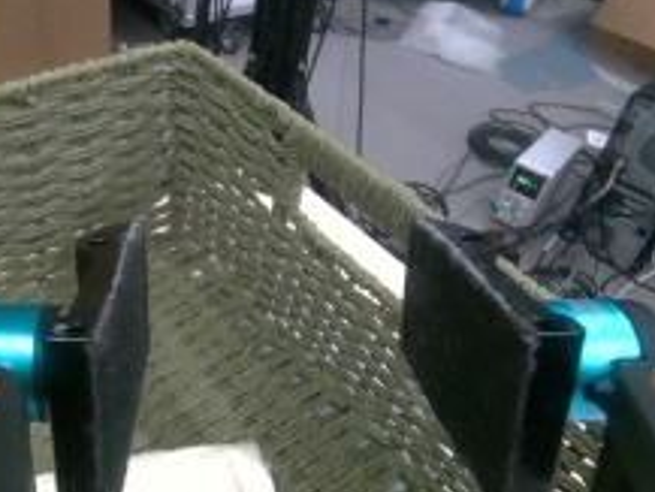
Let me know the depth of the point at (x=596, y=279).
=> It's 150.4 centimetres away.
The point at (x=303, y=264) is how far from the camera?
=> 29.1 centimetres.
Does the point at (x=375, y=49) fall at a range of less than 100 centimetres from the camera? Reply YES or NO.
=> NO
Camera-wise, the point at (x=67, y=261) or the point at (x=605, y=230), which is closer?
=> It's the point at (x=67, y=261).
